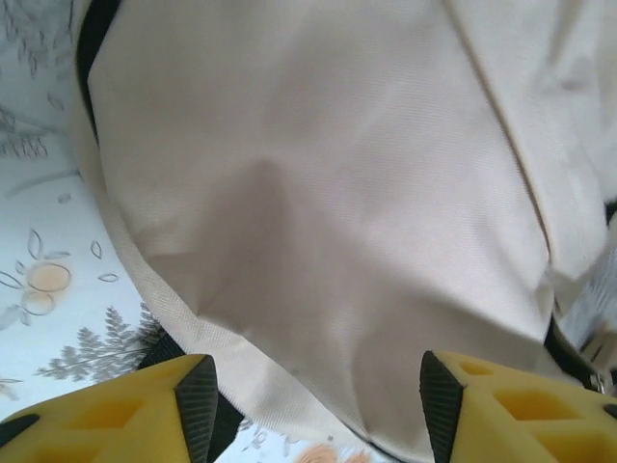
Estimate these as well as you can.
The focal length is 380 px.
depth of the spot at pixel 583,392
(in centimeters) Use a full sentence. The spot at pixel 583,392 is at a depth of 6.9 centimeters.
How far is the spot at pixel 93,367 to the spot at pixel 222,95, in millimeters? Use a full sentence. The vector from the spot at pixel 93,367 to the spot at pixel 222,95 has a length of 119 millimeters.
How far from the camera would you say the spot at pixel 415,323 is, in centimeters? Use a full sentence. Looking through the camera, the spot at pixel 415,323 is about 17.2 centimeters away.
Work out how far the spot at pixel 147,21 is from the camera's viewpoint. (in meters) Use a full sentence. Measured from the camera, the spot at pixel 147,21 is 0.122 meters away.
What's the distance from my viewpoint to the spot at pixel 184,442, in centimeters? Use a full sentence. From the viewpoint of this photo, the spot at pixel 184,442 is 7.3 centimeters away.
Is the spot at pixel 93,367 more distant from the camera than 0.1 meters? Yes
